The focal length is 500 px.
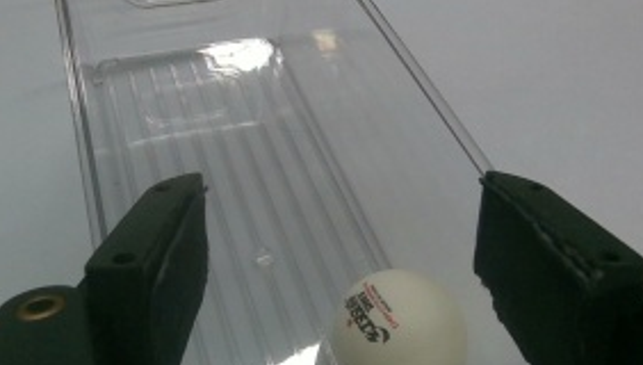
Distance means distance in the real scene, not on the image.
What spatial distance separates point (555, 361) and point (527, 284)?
13mm

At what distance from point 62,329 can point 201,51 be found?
20.9cm

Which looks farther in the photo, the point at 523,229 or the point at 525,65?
the point at 525,65

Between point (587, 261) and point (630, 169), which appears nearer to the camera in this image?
point (587, 261)

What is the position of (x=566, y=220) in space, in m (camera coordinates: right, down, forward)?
(0.040, 0.006, 0.083)

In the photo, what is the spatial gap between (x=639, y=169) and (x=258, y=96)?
18.9 cm

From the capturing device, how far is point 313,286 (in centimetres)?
18.6

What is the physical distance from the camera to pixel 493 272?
9.7 centimetres

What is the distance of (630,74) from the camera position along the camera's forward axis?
0.967 ft

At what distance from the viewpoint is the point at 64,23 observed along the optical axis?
0.147 meters

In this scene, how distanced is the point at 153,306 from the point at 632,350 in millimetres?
68

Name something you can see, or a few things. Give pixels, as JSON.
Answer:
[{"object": "tray", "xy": [71, 76]}, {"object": "ball", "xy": [400, 338]}]

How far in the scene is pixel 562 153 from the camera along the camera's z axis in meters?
0.248

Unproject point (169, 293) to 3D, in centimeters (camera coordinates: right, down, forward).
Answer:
(-2.4, 1.8, 7.8)

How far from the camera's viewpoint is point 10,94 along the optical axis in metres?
0.218

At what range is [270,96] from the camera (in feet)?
0.784

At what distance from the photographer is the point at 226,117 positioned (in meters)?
0.228

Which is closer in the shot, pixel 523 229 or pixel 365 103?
pixel 523 229
